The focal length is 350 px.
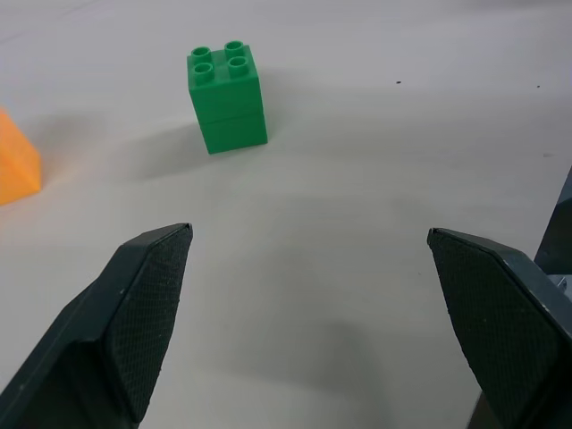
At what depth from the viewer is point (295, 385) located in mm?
115

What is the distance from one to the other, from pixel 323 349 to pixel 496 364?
0.203 feet

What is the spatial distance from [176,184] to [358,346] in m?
0.123

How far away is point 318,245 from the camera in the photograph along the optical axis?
0.150 metres

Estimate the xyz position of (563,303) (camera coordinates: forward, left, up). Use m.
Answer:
(0.062, -0.049, -0.016)

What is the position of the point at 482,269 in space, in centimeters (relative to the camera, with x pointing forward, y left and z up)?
(7.6, -4.2, -1.2)

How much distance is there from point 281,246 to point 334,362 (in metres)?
0.052

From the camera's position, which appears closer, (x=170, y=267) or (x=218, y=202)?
(x=170, y=267)

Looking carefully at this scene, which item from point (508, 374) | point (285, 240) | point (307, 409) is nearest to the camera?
point (508, 374)

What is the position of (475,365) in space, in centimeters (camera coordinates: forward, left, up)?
(7.6, -4.1, -3.3)

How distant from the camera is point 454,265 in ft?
0.287

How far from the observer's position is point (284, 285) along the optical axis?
137 mm

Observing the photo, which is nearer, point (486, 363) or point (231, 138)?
point (486, 363)

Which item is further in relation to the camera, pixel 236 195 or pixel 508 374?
pixel 236 195

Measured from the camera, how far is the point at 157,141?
0.214 m

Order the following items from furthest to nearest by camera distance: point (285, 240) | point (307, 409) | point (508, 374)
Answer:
point (285, 240) > point (307, 409) > point (508, 374)

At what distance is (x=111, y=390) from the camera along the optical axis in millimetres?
61

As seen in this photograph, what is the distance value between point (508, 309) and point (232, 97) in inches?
6.01

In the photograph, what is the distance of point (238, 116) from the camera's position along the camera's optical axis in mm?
186

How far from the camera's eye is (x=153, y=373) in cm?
7.3

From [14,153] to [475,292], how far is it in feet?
0.713

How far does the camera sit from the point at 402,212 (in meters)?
0.156
